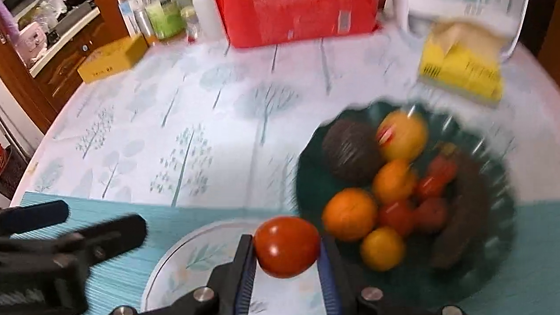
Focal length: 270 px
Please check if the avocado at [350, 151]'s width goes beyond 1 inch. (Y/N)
Y

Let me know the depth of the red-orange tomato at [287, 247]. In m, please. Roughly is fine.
That's 0.10 metres.

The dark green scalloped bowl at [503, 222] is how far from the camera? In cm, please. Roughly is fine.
Its depth is about 20 centimetres.

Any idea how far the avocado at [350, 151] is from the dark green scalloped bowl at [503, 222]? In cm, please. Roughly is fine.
Just about 17 centimetres.

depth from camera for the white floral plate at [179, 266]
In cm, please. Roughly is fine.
Its depth is about 25 centimetres.

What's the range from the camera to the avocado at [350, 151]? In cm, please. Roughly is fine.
Maybe 24 centimetres.

